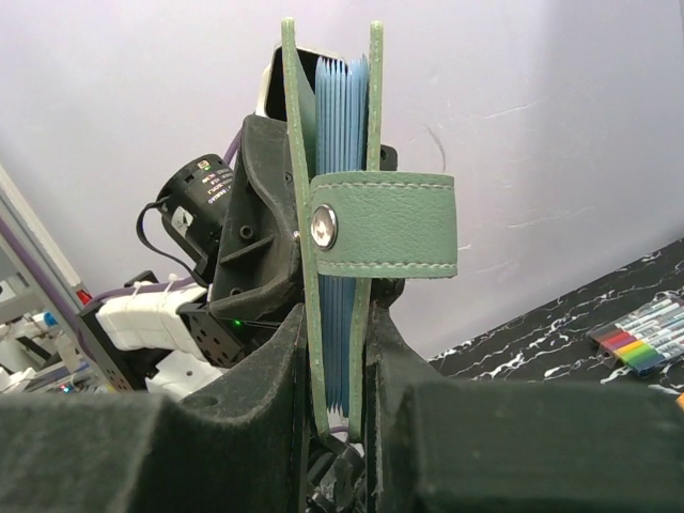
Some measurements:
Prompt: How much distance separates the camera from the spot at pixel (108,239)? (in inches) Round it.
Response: Around 27 in.

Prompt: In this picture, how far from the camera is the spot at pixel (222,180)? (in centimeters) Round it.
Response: Around 30 cm.

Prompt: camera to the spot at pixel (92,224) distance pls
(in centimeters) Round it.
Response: Around 67 cm.

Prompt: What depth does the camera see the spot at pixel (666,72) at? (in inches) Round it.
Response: Around 29 in.

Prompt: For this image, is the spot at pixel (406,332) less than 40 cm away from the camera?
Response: Nope.

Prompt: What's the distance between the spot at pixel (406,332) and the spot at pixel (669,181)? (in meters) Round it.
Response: Around 0.55 m.

